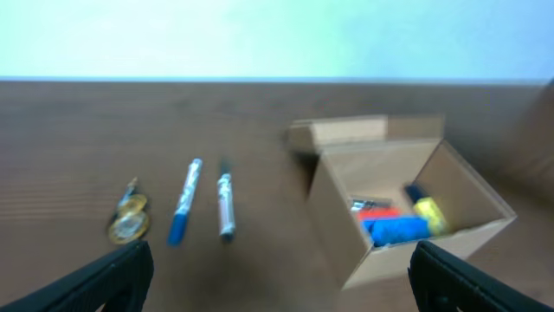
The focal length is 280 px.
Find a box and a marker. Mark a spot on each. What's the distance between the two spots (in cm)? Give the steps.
Box: pixel (382, 152), depth ≈ 38.6 cm
Marker: pixel (177, 230), depth ≈ 35.2 cm
Difference in the image plane ≈ 28.6 cm
Depth difference = 38.6 − 35.2 = 3.4 cm
Total distance = √(difference in the image plane² + depth difference²) = √(28.6² + 3.4²) = 28.8 cm
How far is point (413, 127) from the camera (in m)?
0.475
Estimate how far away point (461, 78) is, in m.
0.788
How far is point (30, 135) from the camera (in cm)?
45.4
